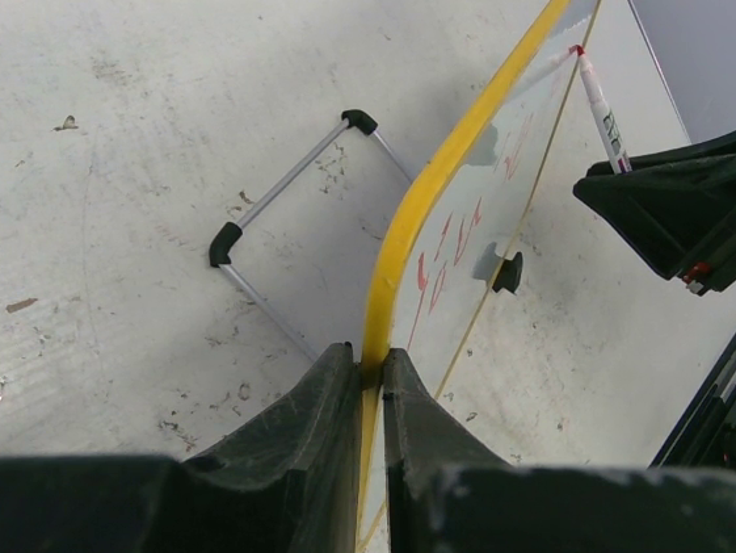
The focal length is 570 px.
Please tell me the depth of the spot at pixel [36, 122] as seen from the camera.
Maybe 27.8 centimeters.
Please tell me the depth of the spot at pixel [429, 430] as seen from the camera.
Maybe 8.8 centimeters.
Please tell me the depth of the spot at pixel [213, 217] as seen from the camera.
Maybe 31.8 centimeters.
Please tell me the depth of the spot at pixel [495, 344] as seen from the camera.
Maybe 42.0 centimeters.
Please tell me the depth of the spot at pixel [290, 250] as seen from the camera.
Maybe 34.1 centimeters.
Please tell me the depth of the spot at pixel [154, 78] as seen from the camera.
Maybe 31.7 centimeters.
